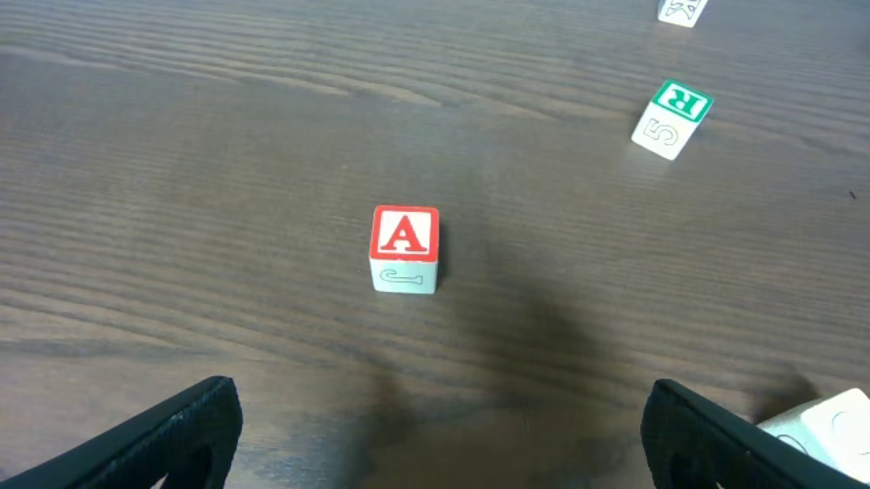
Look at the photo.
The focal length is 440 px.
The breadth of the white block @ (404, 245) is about 30 millimeters.
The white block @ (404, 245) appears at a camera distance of 194 millimeters.
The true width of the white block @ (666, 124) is 30 millimeters.
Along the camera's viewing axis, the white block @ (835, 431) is 160 millimeters out.
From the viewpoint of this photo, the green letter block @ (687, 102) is 255 millimeters away.
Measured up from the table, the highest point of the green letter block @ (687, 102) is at 33 millimeters.
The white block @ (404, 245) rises 33 millimeters from the table.
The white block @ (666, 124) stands 33 millimeters high.
